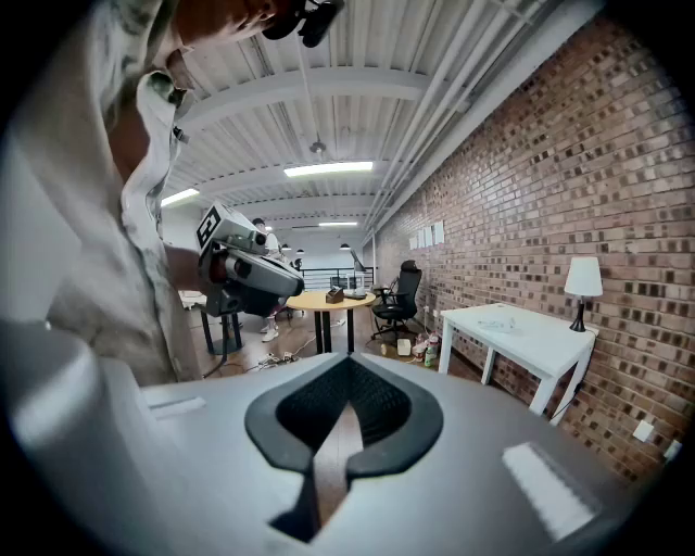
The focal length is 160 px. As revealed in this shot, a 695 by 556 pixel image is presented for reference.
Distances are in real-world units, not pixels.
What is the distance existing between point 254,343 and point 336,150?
3.198 m

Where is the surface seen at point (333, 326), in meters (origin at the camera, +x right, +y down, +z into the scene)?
(-0.273, 0.936, 2.793)

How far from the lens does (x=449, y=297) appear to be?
1785mm

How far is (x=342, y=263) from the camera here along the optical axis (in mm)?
5089

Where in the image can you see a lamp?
(582,281)

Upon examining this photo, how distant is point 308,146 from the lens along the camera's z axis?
210.4 cm

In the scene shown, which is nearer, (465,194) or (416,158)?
(465,194)

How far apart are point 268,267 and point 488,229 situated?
5.384 ft

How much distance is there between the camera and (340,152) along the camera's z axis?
2321mm

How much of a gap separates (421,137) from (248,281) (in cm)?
214.9

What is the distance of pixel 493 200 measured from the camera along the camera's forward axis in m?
1.023

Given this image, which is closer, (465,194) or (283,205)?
(465,194)

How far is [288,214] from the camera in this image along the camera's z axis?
4.682 meters

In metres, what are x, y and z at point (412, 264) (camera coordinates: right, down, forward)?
(0.866, -0.123, 2.175)

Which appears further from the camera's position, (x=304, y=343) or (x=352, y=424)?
(x=304, y=343)

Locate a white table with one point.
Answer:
(519, 330)

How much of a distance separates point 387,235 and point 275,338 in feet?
12.585

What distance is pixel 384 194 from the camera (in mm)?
3221

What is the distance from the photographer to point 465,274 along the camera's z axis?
147.8cm
